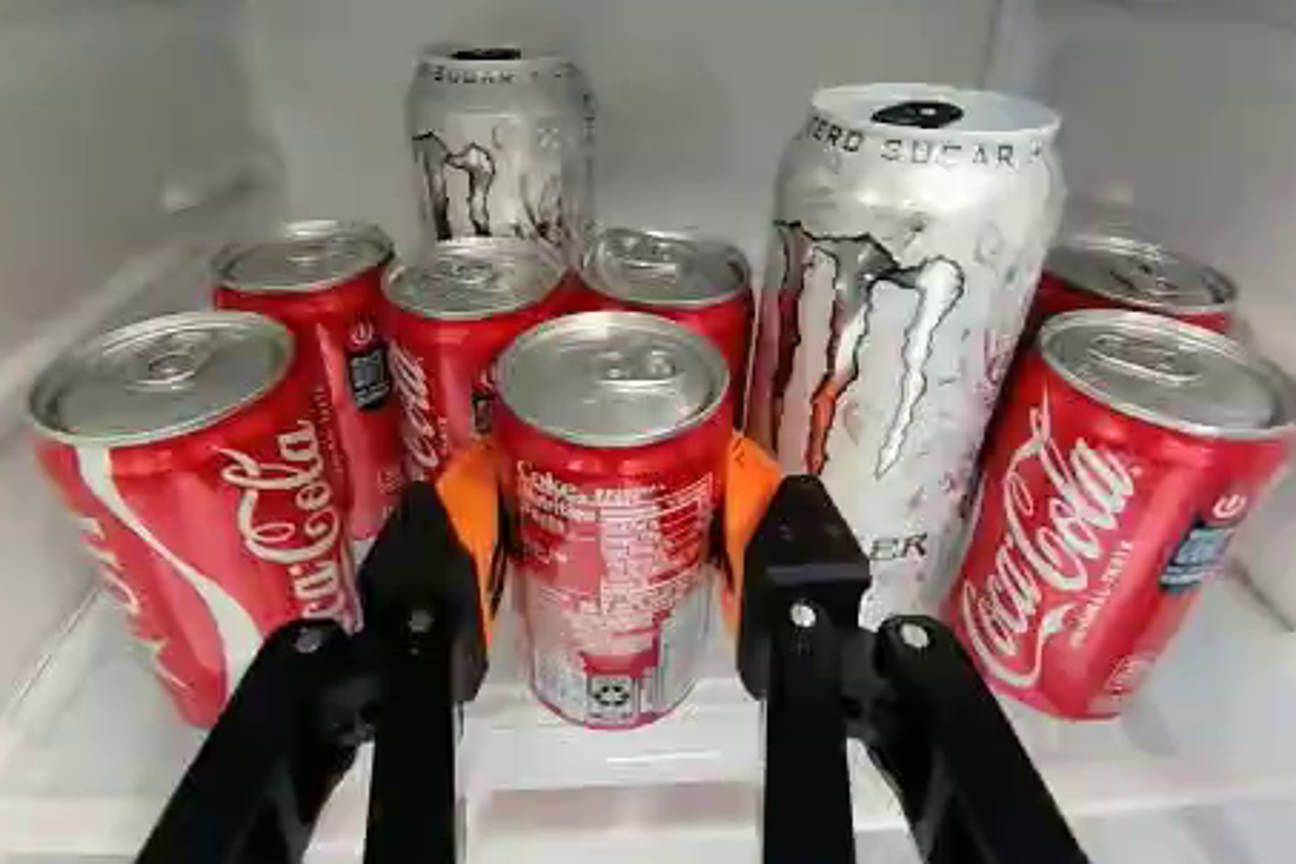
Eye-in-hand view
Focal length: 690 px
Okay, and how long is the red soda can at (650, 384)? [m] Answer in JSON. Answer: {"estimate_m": 0.103}
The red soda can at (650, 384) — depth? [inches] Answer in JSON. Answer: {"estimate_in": 5.5}
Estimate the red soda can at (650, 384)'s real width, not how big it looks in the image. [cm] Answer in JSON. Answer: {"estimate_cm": 4.1}
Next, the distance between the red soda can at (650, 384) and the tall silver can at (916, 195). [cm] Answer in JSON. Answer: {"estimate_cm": 7.0}
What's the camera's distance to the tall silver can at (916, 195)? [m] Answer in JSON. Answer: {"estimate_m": 0.147}
